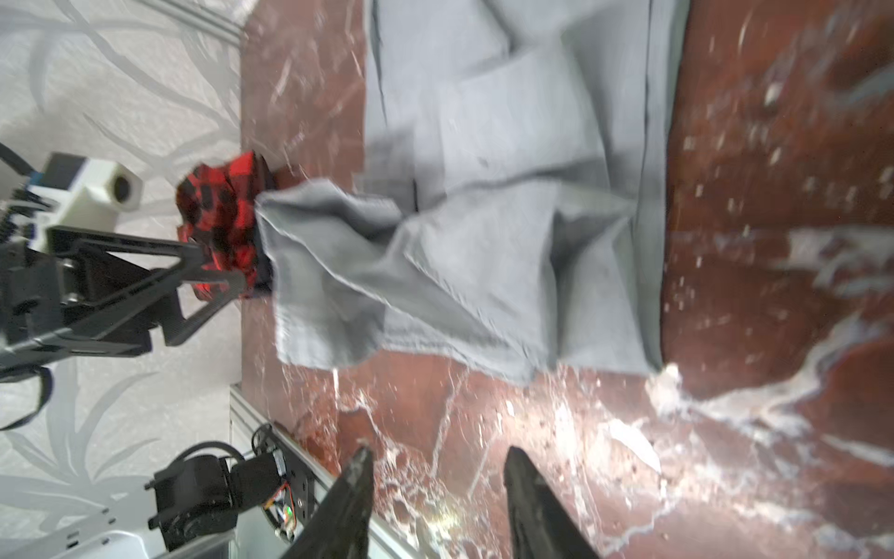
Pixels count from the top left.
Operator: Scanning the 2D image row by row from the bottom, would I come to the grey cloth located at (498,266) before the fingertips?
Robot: no
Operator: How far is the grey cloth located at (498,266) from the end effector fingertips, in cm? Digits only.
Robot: 10.2
